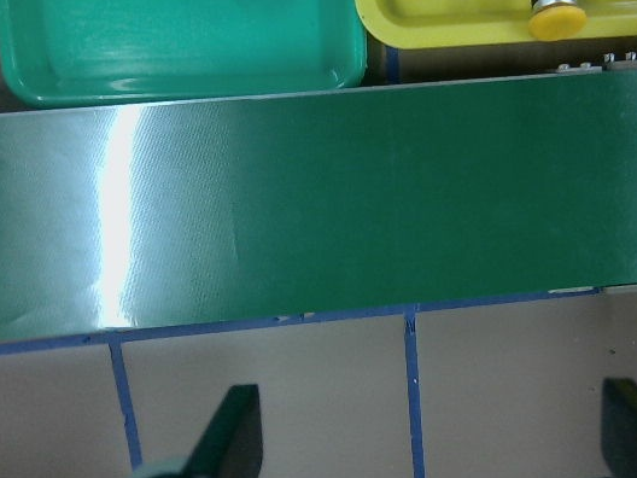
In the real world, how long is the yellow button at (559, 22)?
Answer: 3.7 cm
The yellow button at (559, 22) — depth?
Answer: 37.4 cm
